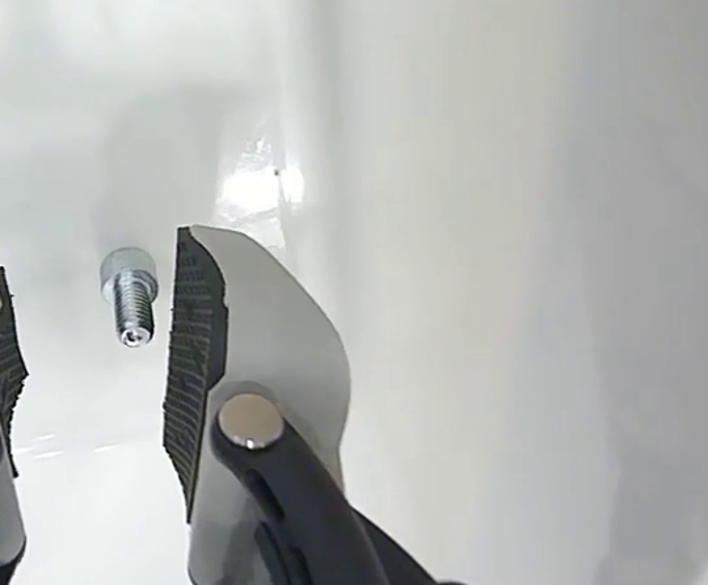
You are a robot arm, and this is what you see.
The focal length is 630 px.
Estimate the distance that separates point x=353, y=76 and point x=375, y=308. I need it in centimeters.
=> It comes to 6.0cm.
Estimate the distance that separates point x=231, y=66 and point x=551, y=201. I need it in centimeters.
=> It comes to 7.5cm.
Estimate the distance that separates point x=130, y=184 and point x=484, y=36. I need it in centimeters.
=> It comes to 7.0cm.
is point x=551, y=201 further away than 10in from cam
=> no
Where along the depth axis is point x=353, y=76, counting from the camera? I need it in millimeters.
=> It's about 118mm away.
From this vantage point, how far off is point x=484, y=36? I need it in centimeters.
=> Close to 12.0cm.
